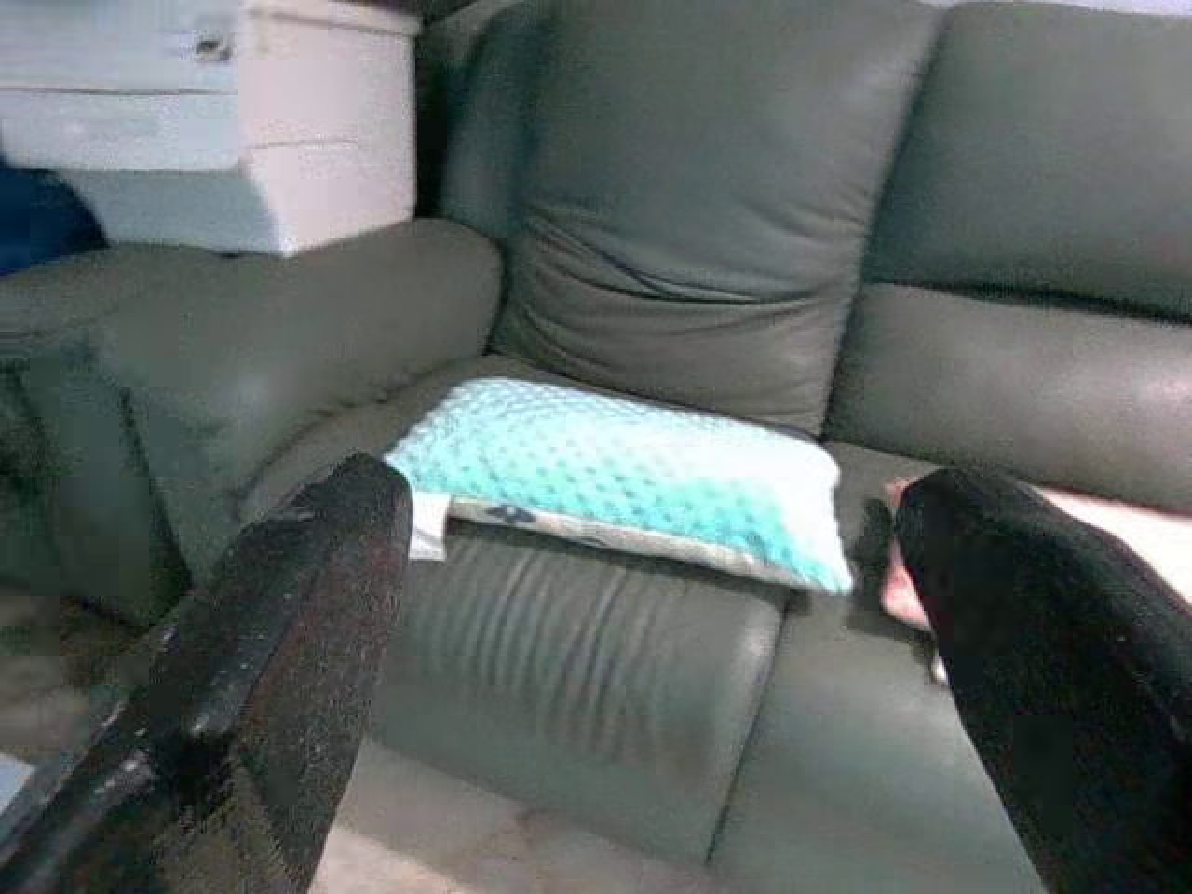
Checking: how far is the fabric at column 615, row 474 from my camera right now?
Depth: 71.6 cm.
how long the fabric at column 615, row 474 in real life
It's 41.9 cm long.
